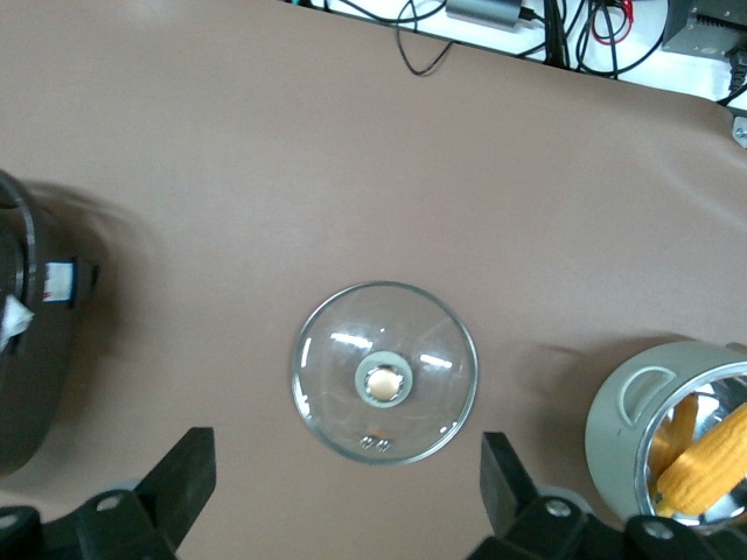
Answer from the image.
Q: Can the hand, opened 100 millimeters, get around the lid? (yes/no)
A: no
Q: Give the depth of the lid relative to the camera.
A: 593 millimeters
Q: Estimate how far from the lens the pot is.
A: 474 millimeters
Q: Distance of the corn from the lens?
A: 490 millimeters
